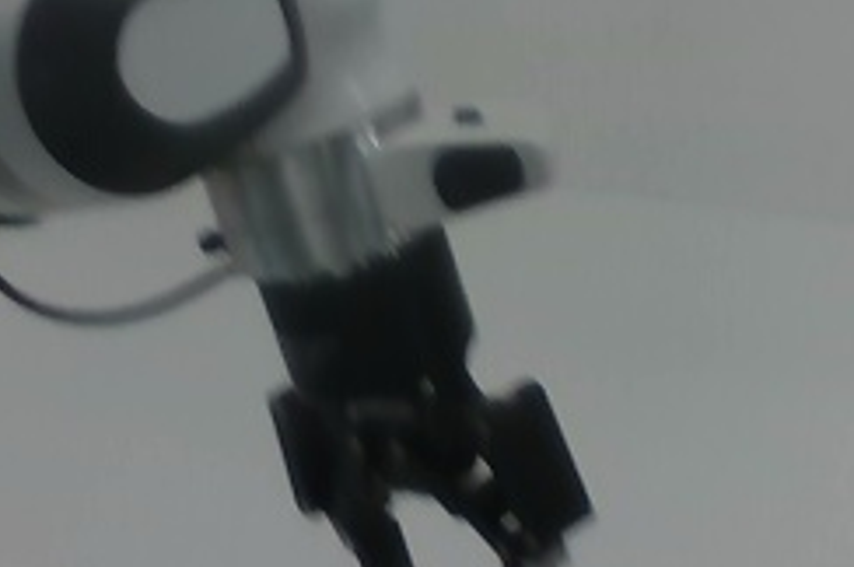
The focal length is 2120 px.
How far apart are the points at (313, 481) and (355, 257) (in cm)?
13.5
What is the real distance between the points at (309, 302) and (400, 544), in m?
0.149
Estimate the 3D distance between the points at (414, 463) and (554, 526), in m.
0.059
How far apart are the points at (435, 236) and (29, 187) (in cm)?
16.4
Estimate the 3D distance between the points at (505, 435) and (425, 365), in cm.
4.2
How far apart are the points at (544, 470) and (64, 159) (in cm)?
21.5
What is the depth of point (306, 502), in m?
0.877
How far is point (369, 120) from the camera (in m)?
0.753
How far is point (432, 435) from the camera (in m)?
0.793
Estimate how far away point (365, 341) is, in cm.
77.4
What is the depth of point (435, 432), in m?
0.790
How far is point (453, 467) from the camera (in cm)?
79.5
